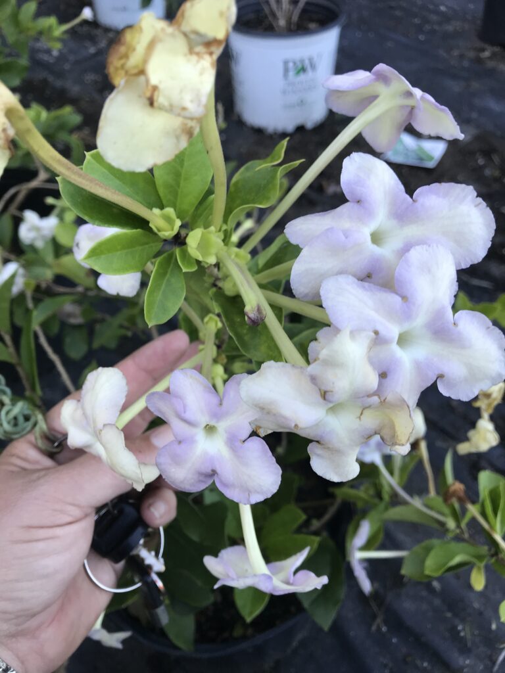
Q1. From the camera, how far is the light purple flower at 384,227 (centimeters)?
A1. 23.2 cm.

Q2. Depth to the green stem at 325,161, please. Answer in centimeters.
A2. 25.6 cm.

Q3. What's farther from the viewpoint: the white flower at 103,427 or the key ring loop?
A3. The key ring loop.

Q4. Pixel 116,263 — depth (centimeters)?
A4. 24.2 cm.

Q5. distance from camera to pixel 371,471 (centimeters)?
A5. 40.6 cm.

